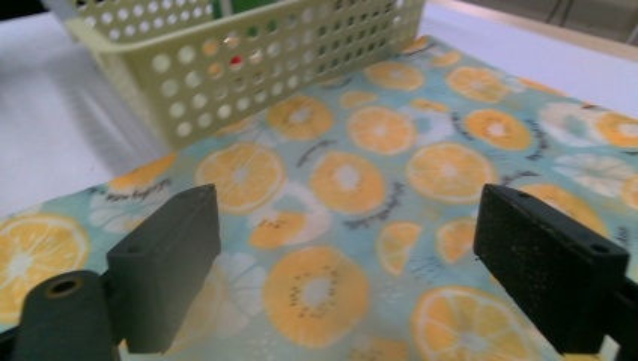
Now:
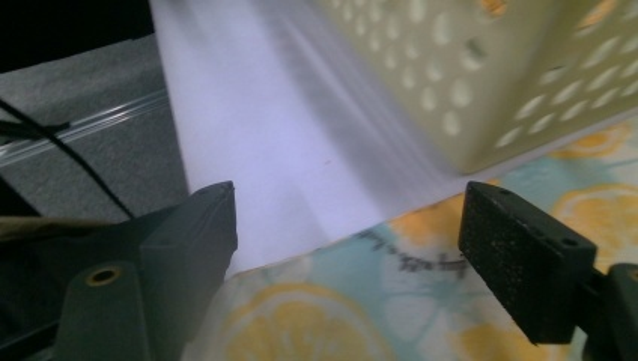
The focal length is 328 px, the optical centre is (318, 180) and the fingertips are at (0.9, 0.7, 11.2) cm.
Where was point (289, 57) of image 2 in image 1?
[78, 113]
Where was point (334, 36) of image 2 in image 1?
[115, 95]
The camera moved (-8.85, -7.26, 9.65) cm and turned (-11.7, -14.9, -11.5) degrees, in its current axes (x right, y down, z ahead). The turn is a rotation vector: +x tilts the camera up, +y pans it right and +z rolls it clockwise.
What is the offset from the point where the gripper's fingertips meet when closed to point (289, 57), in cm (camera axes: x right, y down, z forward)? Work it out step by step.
In image 1: (78, 113)
Lens distortion: small
Without the rotation = (78, 113) rotated by (11.7, 14.9, 11.5) degrees = (200, 17)
Parallax in x = 200 - 289 = -89 px
Pixels from centre = 200 - 318 = -118 px
Depth = (focal length * move right - pixels from centre * move ahead) / parallax = (328 * (-8.85) - (-118) * 9.65) / (-89) = (-2902.8 - (-1138.7)) / (-89) = -1764.1 / (-89) = 19.8 cm
Right of the camera = (x - centre x) * depth / focal length = (289 - 318) * 19.8 / 328 = -1.8 cm
Down from the camera = (y - centre y) * depth / focal length = (57 - 180) * 19.8 / 328 = -7.4 cm
Offset = (right, down, depth) - fingertips = (-1.8, -7.4, 19.8) - (0.9, 0.7, 11.2) = (-2.7, -8.1, 8.6) cm
Between the fingers? no
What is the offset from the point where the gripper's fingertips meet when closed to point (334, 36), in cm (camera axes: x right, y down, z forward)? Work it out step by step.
In image 1: (115, 95)
Lens distortion: small
Without the rotation = (115, 95) rotated by (11.7, 14.9, 11.5) degrees = (233, 2)
Parallax in x = 233 - 334 = -101 px
Pixels from centre = 233 - 318 = -85 px
Depth = (focal length * move right - pixels from centre * move ahead) / parallax = (328 * (-8.85) - (-85) * 9.65) / (-101) = (-2902.8 - (-820.25)) / (-101) = -2082.55 / (-101) = 20.6 cm
Right of the camera = (x - centre x) * depth / focal length = (334 - 318) * 20.6 / 328 = 1.0 cm
Down from the camera = (y - centre y) * depth / focal length = (36 - 180) * 20.6 / 328 = -9.0 cm
Offset = (right, down, depth) - fingertips = (1.0, -9.0, 20.6) - (0.9, 0.7, 11.2) = (0.1, -9.7, 9.4) cm
Between the fingers? no
